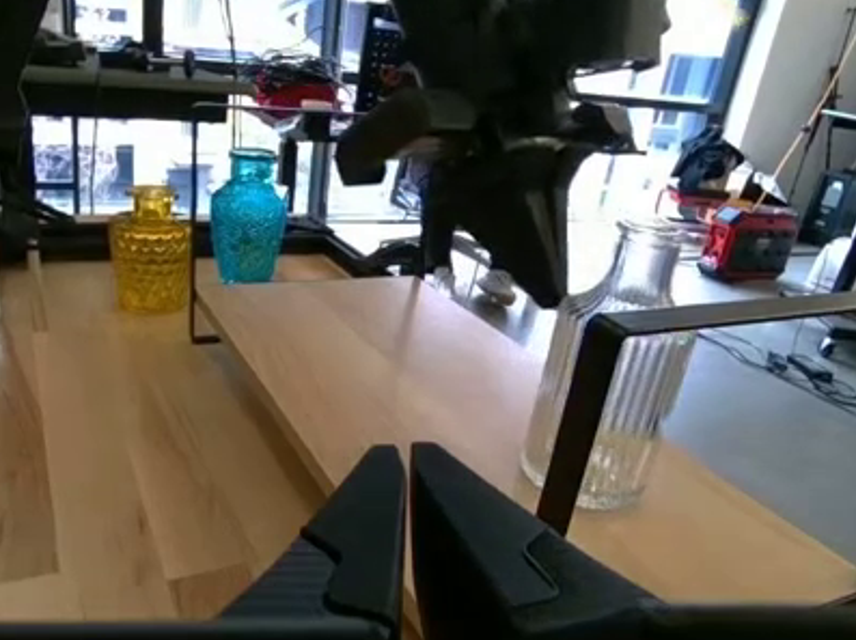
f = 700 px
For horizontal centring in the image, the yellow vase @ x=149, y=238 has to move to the right.
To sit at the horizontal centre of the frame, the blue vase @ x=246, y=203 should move right.
